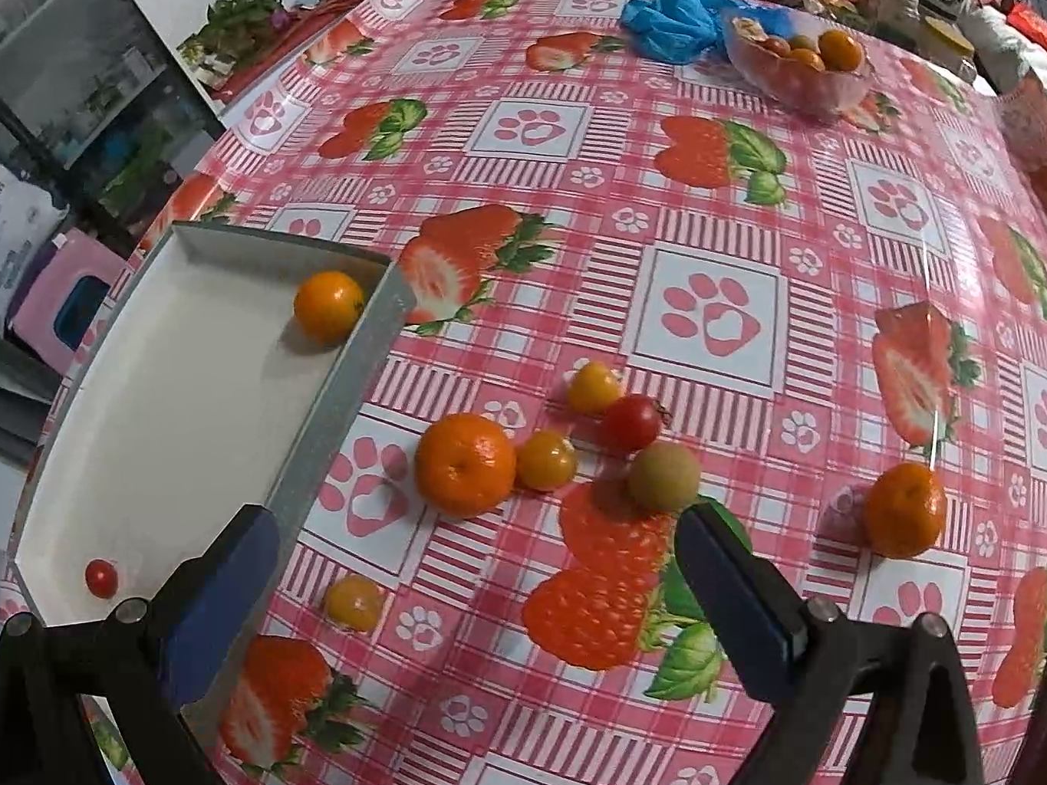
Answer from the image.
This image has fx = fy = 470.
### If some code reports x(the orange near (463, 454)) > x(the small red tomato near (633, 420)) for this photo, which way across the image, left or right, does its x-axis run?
left

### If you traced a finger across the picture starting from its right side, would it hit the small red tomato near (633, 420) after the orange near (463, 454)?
no

